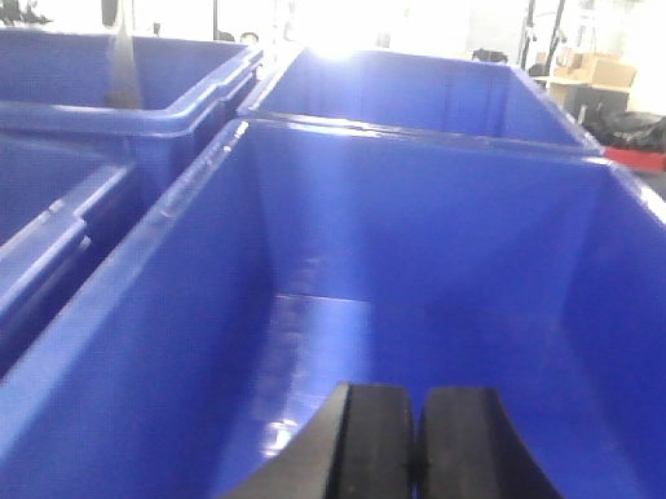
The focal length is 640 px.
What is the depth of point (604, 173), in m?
0.567
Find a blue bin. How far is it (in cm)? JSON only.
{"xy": [375, 89], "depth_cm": 92.7}
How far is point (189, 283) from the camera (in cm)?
38.0
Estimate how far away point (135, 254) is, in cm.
31.2
